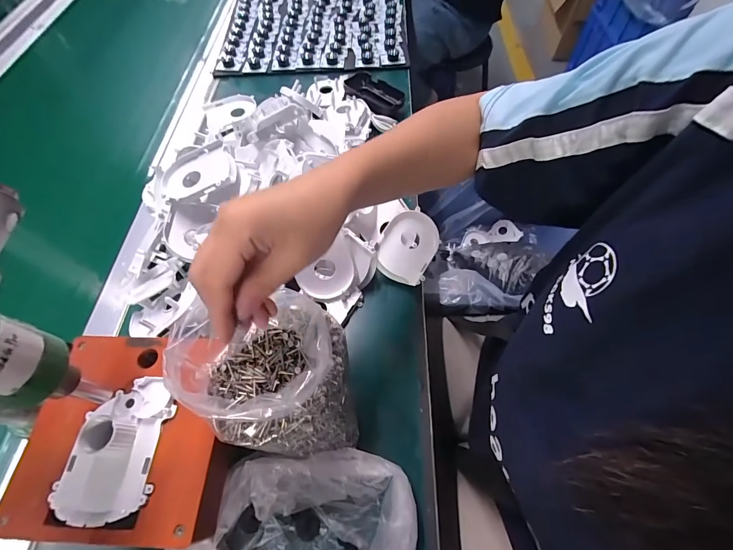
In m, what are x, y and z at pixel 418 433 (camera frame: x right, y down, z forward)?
(0.051, 0.156, 0.340)

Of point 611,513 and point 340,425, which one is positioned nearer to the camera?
point 611,513

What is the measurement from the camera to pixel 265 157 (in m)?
0.407

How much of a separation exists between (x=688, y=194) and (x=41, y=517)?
467 millimetres

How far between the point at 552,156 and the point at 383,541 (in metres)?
0.335

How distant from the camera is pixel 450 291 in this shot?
22.58 inches

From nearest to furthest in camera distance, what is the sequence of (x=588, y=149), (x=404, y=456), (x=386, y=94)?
(x=588, y=149) < (x=404, y=456) < (x=386, y=94)

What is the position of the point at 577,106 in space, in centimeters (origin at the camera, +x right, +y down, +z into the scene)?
(15.0, -11.9, 24.5)

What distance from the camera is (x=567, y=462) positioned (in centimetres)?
21.6

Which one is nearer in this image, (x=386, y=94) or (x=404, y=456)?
(x=404, y=456)

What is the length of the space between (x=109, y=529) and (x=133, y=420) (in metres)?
0.071

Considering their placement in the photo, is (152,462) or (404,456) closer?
(152,462)

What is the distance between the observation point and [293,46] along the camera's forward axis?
65.2 centimetres

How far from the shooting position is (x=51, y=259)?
0.830 metres

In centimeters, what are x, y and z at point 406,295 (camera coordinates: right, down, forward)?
(4.8, 2.4, 40.8)

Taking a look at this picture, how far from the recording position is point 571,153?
258 millimetres

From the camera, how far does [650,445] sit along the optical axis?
0.615 ft

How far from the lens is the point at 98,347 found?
0.310 meters

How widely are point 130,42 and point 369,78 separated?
2.915 feet

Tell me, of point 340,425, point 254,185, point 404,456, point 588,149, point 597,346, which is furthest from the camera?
point 254,185

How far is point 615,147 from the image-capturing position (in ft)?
0.765

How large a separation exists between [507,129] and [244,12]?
688mm

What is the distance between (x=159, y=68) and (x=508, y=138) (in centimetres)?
116.3
